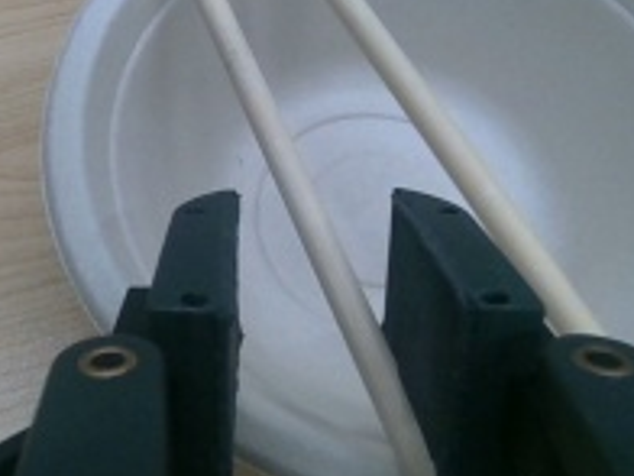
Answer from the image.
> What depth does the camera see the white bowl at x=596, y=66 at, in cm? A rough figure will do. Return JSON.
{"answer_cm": 17}
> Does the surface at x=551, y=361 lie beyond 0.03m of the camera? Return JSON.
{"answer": true}
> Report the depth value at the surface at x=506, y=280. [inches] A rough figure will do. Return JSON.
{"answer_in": 3}
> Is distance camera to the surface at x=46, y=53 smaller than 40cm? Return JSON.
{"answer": true}
